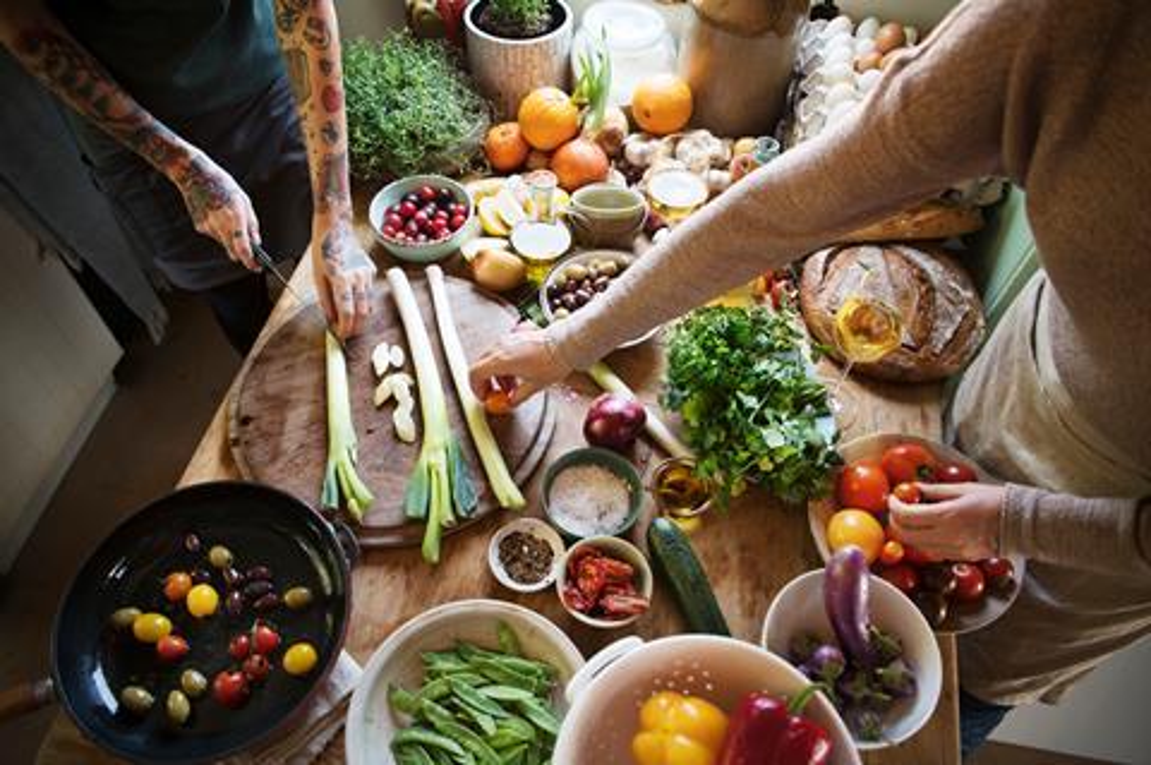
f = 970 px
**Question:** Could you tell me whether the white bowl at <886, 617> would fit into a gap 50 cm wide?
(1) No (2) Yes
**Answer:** (2)

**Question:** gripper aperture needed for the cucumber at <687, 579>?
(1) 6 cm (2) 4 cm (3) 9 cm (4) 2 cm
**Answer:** (2)

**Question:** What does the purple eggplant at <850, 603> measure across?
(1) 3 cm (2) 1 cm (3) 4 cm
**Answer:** (3)

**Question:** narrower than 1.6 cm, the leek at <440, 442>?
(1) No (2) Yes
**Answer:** (1)

